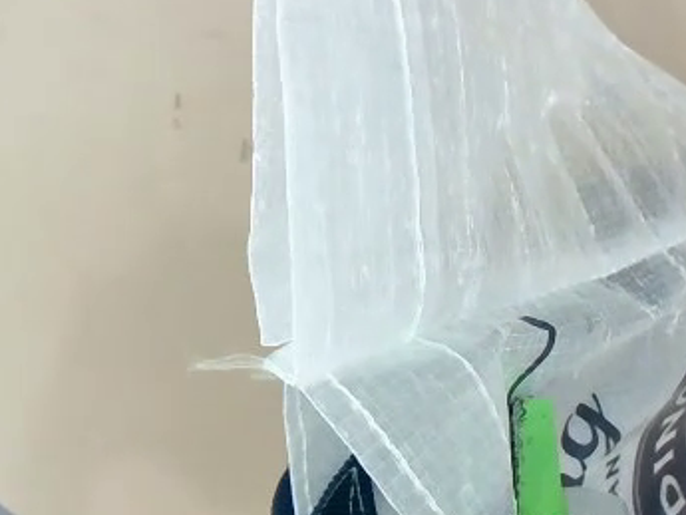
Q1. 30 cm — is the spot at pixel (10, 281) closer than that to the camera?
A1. no

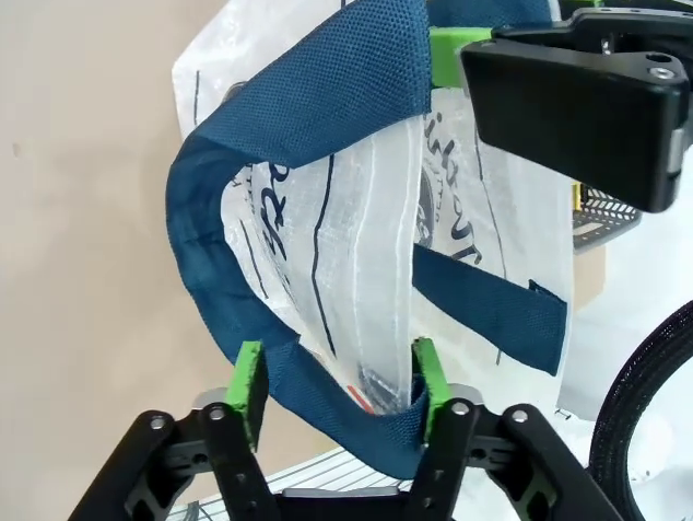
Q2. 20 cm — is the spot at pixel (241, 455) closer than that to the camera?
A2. yes

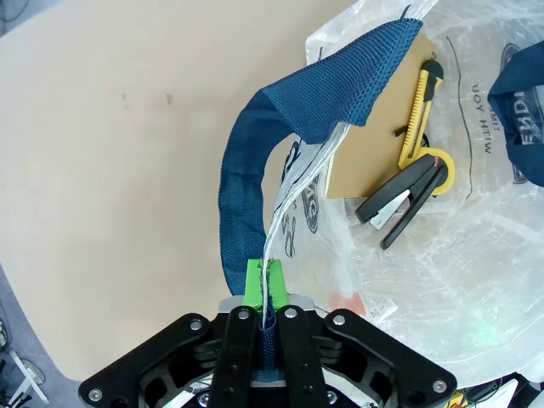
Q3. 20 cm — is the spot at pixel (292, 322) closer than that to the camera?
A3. yes

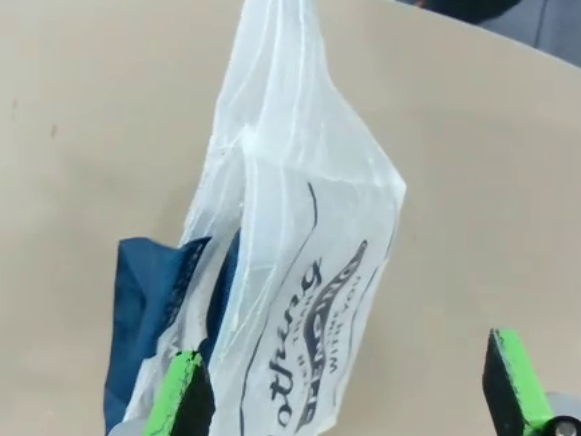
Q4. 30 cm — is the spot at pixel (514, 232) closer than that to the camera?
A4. no

